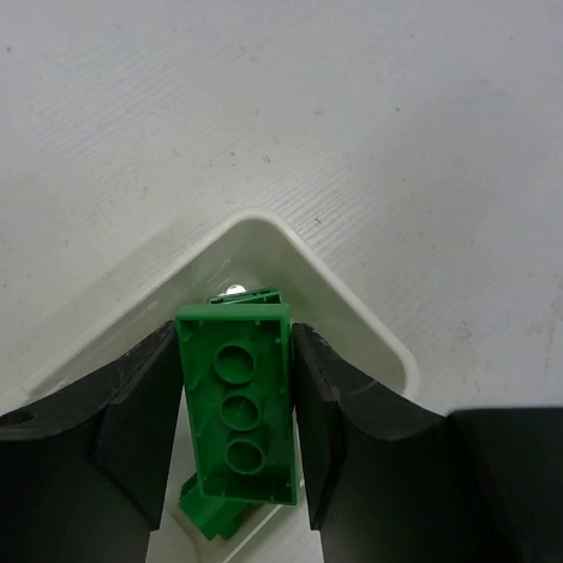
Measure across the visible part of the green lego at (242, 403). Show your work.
True size: about 3.1 cm
Opposite edges: (189, 406), (291, 401)
Size in pixels = sqrt((291 - 189)^2 + (406 - 401)^2) = 102 px
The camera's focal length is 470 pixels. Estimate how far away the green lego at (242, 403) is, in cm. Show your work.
Distance = focal length * true size / size in pixels = 470 * 3.1 / 102 = 14.3 cm
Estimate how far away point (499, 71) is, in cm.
28.9
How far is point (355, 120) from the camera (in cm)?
26.9
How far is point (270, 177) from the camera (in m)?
0.254
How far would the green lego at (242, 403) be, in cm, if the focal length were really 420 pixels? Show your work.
Distance = focal length * true size / size in pixels = 420 * 3.1 / 102 = 12.8 cm
